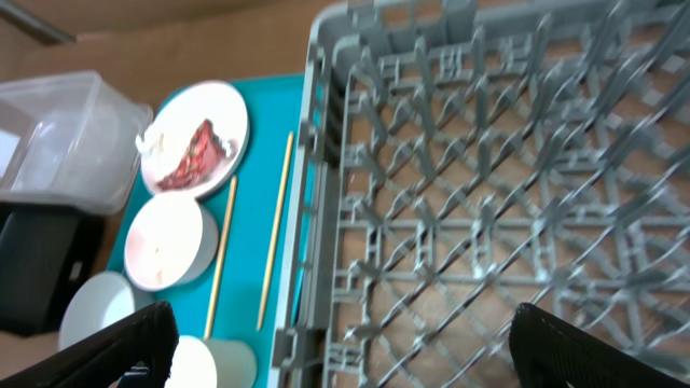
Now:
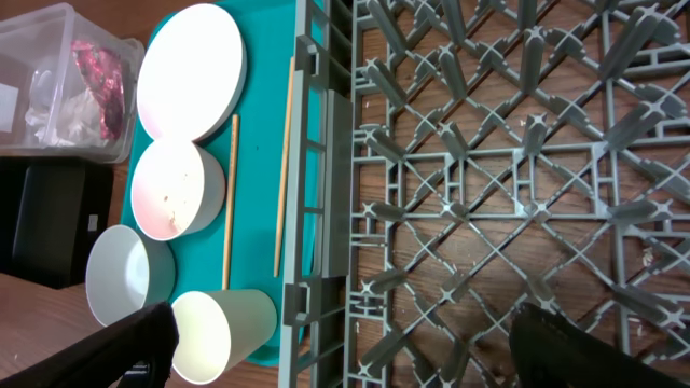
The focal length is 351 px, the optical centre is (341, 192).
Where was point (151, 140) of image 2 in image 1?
[150, 195]
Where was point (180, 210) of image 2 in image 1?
[172, 261]
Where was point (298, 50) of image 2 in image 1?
[301, 130]
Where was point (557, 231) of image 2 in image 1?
[509, 292]
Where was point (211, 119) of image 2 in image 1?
[214, 179]
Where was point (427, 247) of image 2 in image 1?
[401, 302]
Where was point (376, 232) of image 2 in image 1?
[356, 289]
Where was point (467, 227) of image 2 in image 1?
[435, 287]
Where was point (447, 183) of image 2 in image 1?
[419, 248]
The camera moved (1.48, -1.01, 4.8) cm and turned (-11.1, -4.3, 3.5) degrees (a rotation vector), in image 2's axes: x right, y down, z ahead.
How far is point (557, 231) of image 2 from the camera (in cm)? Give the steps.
Same point in image 1: (509, 292)
Lens distortion: small
Corrected for the turn = (509, 292) rotated by (11.1, 4.3, -3.5) degrees = (540, 213)
Shift in y = 213 - 231 = -18 px
Pixels from centre = 213 - 192 = 21 px
Depth = (focal length * move down - pixels from centre * move ahead) / shift = (351 * (-1.01) - 21 * 4.8) / (-18) = (-354.51 - 100.8) / (-18) = -455.31 / (-18) = 25.3 cm
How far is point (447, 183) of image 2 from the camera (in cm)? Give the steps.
Same point in image 1: (419, 248)
Lens distortion: small
Corrected for the turn = (419, 248) rotated by (11.1, 4.3, -3.5) degrees = (447, 174)
Shift in y = 174 - 183 = -9 px, too small to triangulate
Depth ~ 29.0 cm
